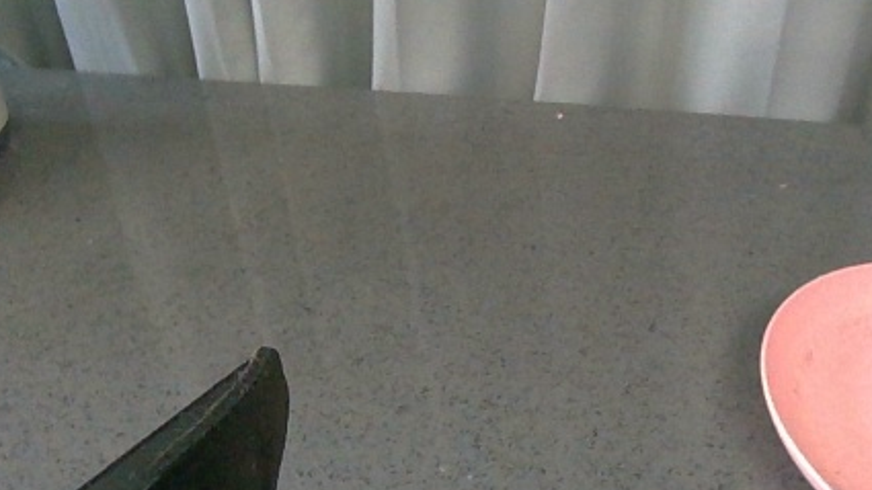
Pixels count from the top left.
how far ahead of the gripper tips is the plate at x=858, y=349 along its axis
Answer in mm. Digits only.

277

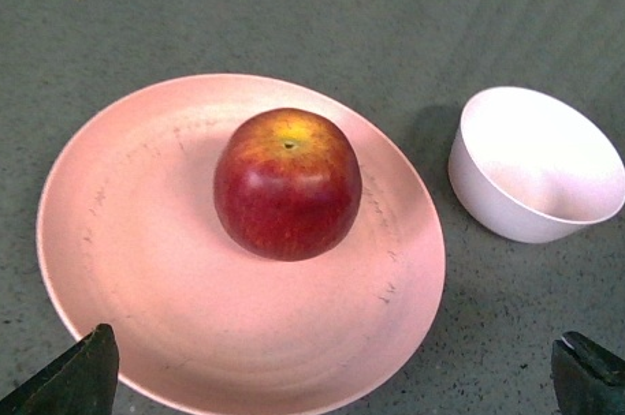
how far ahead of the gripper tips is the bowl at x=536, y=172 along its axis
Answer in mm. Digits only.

295

